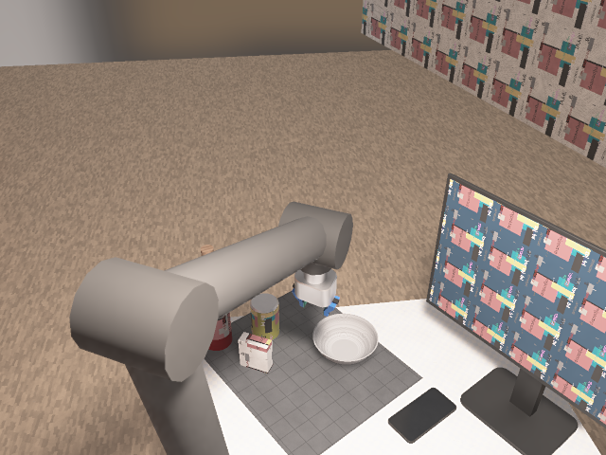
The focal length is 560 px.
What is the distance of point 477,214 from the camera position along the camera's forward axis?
1.176m

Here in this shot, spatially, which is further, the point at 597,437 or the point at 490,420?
the point at 597,437

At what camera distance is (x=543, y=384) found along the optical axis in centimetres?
119.8

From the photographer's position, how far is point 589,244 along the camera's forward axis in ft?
3.271

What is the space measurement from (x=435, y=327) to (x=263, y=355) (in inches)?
18.97

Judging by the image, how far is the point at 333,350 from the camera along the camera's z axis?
4.755 ft

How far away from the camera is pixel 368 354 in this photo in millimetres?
1375

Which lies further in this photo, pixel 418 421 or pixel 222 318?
pixel 222 318

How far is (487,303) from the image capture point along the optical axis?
1.246m

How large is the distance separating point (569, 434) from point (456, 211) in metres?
0.552

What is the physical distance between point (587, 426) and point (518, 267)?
126.6 centimetres

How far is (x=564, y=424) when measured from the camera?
1264mm

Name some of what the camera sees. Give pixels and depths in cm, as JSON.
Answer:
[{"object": "phone", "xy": [421, 415], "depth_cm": 128.4}, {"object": "monitor", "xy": [524, 314], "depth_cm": 117.2}, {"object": "box", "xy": [256, 352], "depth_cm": 136.1}, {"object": "can", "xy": [265, 316], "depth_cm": 142.0}]

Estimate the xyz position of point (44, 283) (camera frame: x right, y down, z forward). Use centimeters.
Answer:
(-123.3, 26.8, 268.9)

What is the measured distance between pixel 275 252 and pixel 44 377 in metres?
1.837

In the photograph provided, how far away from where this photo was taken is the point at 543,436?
1238 mm

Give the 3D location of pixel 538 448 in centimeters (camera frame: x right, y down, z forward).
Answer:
(50.6, 47.5, 121.4)

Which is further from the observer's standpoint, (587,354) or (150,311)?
(587,354)
